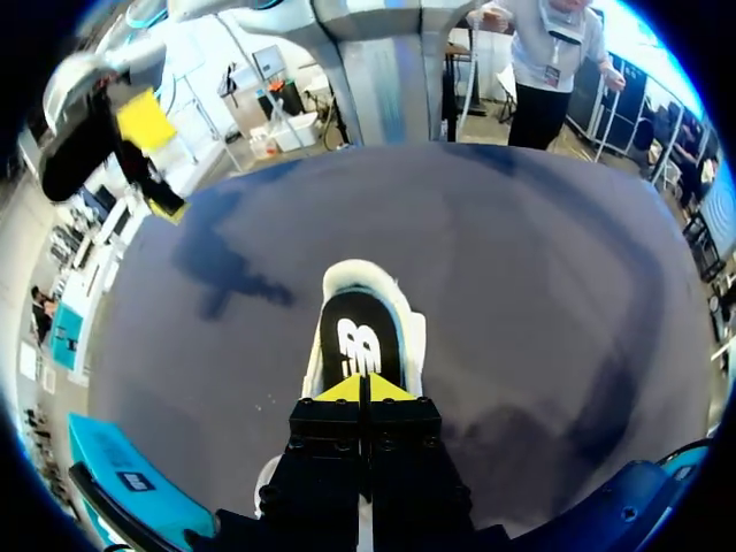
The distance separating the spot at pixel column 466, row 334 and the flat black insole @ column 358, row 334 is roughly 0.136 metres.
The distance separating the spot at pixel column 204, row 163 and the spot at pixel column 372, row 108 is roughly 2.685 metres.
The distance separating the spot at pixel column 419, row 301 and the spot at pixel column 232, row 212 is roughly 0.386 metres.
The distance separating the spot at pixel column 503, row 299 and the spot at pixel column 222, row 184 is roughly 0.613 metres.
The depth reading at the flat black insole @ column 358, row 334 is 0.152 metres.
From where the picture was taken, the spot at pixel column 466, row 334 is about 0.232 metres away.
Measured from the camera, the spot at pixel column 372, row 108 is 0.591 metres away.
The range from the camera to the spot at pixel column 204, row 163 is 2.189 metres.
